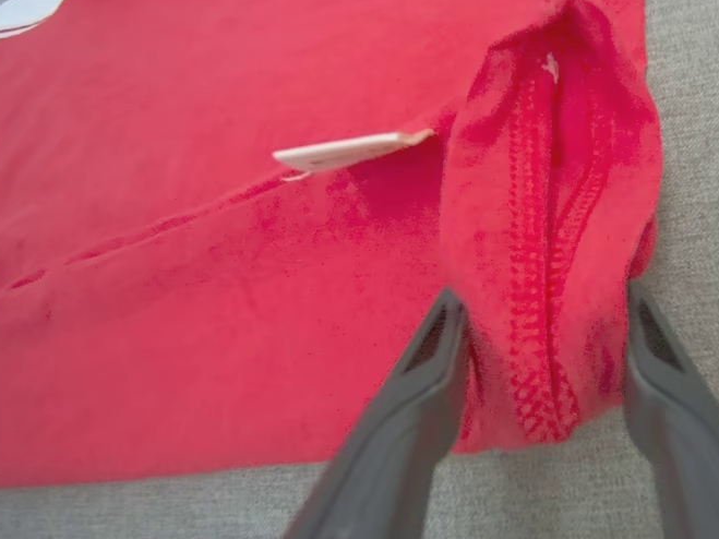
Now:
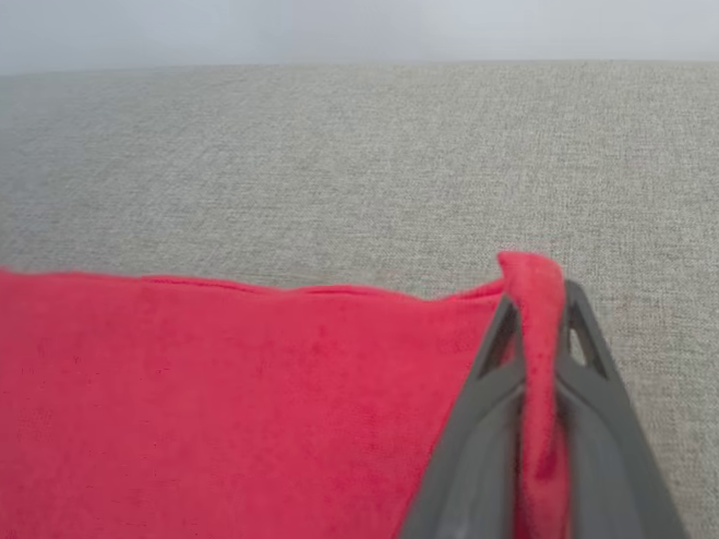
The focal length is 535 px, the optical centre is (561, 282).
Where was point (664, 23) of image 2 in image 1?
out of view
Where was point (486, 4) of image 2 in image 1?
out of view
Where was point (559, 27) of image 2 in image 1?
out of view
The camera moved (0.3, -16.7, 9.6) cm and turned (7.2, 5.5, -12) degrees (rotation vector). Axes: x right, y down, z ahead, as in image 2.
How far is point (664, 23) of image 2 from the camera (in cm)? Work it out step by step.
Match in image 1: out of view, so can't triangulate
Depth by eye ≈ 41.9 cm
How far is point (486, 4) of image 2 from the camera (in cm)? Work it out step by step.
Match in image 1: out of view, so can't triangulate
Depth by eye ≈ 42.0 cm
